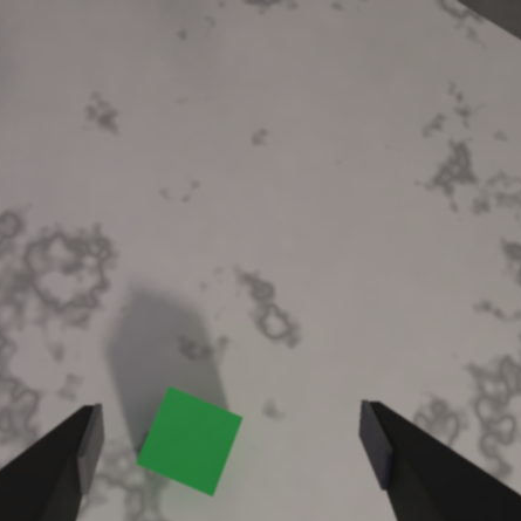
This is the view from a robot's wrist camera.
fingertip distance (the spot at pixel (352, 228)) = 6 inches.
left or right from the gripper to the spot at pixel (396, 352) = Right.
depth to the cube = 8 inches.
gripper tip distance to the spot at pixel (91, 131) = 7 inches.
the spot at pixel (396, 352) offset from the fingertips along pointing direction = 4 inches.
